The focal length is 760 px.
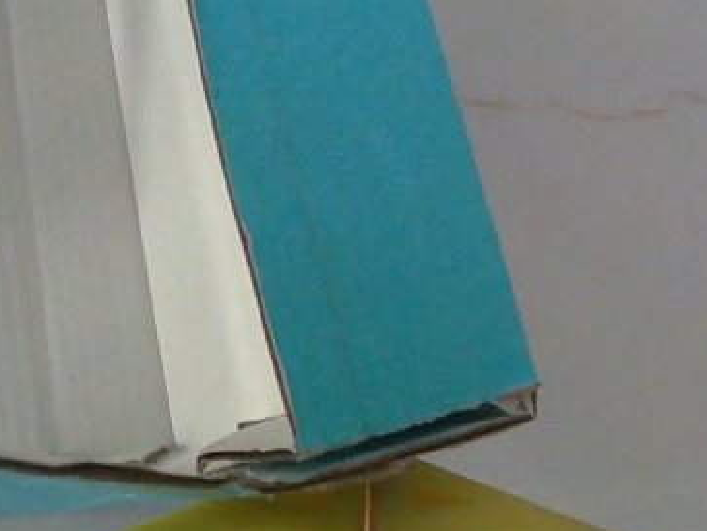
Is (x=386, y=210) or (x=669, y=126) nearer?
(x=386, y=210)

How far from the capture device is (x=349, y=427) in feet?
0.216

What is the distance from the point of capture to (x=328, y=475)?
0.069 meters

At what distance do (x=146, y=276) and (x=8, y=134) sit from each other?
0.185 ft

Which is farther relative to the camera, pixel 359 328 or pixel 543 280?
pixel 543 280

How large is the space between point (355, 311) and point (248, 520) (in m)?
0.024

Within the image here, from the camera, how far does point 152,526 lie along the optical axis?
7.4cm

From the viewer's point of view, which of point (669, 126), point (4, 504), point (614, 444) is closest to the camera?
point (4, 504)

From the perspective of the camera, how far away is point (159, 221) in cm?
18.1

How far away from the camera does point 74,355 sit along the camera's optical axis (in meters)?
0.188

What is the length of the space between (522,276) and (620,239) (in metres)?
0.029

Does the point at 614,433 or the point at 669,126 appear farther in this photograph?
the point at 669,126

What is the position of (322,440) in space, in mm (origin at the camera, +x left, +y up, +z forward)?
(3, -15, 65)

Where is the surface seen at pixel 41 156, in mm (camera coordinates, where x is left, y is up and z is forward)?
(84, 29, 202)

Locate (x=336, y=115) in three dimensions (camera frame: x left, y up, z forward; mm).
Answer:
(2, 14, 72)

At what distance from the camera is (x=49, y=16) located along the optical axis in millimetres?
214

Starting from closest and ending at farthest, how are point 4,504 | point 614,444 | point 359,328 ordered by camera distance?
1. point 359,328
2. point 4,504
3. point 614,444

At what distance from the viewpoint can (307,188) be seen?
69 mm

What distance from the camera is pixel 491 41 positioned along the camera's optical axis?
0.218 metres

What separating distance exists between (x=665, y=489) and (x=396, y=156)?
0.485ft

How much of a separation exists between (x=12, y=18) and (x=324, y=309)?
19.0 cm

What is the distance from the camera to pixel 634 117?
0.213 m
